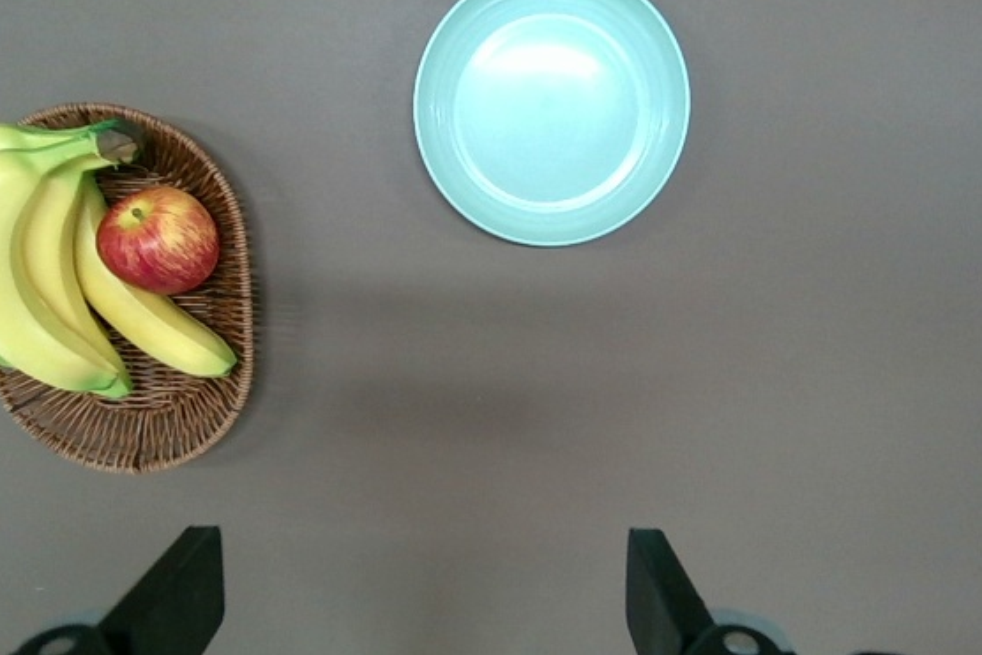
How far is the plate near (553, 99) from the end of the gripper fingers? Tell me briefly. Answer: About 400 millimetres from the plate near (553, 99).
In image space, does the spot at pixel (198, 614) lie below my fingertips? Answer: Yes.
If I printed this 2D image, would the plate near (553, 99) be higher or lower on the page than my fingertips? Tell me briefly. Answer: In the 2D image, the plate near (553, 99) appears higher than the fingertips.
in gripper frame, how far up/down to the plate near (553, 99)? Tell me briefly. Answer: It's 168 millimetres up.
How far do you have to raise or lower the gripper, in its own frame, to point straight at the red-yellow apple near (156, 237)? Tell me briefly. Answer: Target offset 68 millimetres up.
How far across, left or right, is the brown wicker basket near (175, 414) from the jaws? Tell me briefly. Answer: Close to 224 millimetres left.
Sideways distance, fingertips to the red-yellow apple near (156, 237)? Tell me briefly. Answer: 200 millimetres left.
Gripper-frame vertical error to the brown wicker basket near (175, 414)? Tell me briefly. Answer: You'd move 73 millimetres down.
